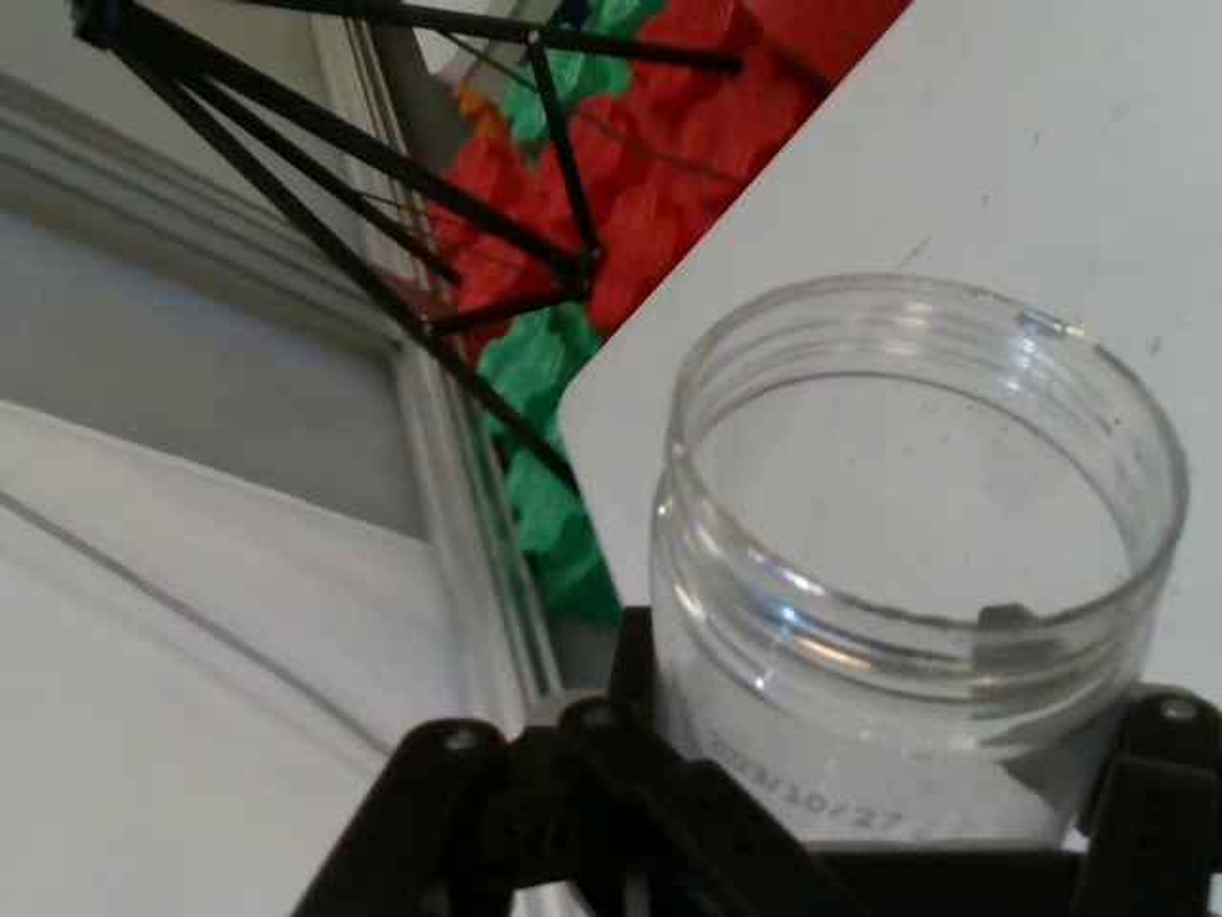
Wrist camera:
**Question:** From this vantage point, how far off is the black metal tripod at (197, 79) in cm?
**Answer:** ~83.9 cm

